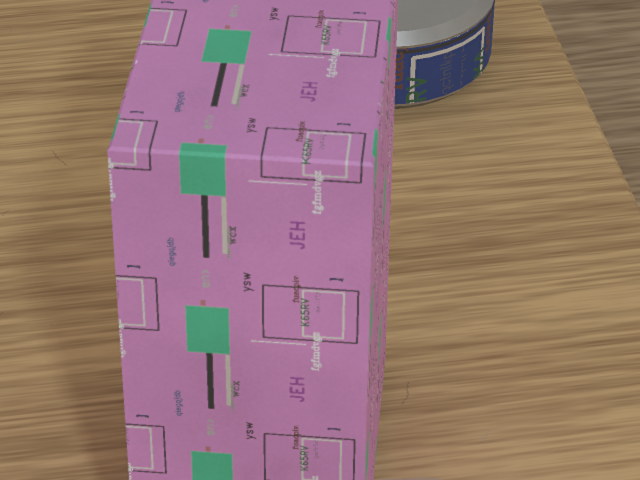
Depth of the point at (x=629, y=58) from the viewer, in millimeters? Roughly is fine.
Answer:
~2400 millimeters
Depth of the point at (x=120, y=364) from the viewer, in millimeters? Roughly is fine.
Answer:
~696 millimeters
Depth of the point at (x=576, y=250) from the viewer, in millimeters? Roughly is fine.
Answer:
~745 millimeters
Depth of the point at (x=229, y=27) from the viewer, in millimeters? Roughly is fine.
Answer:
~563 millimeters
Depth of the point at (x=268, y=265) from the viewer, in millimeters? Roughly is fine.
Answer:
~538 millimeters
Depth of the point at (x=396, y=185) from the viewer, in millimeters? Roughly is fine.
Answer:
~774 millimeters
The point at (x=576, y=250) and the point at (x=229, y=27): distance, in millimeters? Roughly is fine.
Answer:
~223 millimeters
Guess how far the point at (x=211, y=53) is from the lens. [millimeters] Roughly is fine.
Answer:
~553 millimeters
